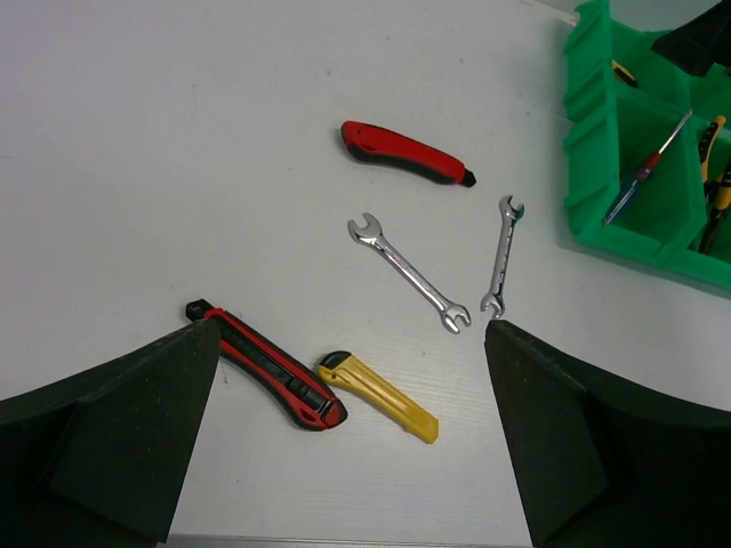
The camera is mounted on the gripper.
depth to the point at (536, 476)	107mm.
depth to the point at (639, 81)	612mm.
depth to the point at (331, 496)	364mm.
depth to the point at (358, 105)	481mm.
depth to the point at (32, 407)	77mm.
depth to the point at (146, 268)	369mm.
